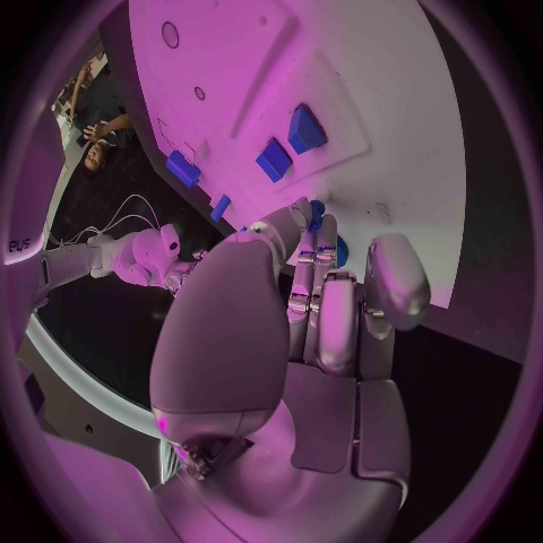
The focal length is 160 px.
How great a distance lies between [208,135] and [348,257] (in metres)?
0.206

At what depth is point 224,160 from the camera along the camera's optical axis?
173mm

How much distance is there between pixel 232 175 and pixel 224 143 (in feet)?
0.169

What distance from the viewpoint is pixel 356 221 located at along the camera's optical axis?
12.5 centimetres

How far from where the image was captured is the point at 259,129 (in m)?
0.098

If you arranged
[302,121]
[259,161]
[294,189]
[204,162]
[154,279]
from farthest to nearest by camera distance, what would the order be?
[154,279] → [204,162] → [294,189] → [259,161] → [302,121]

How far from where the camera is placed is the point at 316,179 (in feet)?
0.387

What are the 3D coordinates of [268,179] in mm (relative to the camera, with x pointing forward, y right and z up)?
(152, -6, 79)

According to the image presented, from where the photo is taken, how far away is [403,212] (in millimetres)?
83

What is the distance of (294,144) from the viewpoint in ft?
0.243

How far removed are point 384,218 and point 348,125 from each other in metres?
0.068

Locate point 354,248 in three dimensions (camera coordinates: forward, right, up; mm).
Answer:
(157, 89, 22)

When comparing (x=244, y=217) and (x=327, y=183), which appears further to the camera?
(x=244, y=217)

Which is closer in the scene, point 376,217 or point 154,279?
point 376,217

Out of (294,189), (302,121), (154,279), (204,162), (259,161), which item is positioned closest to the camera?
(302,121)

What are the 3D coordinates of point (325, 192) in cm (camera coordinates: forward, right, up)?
(11.8, 4.3, 5.3)

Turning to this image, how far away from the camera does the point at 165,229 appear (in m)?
0.284

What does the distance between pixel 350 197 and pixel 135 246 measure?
15.30 inches

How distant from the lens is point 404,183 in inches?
2.71

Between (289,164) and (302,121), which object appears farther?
(289,164)

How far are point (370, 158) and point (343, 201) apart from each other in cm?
4.5

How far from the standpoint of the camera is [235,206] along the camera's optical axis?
24.7 centimetres

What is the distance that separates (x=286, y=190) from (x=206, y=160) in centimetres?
14.0
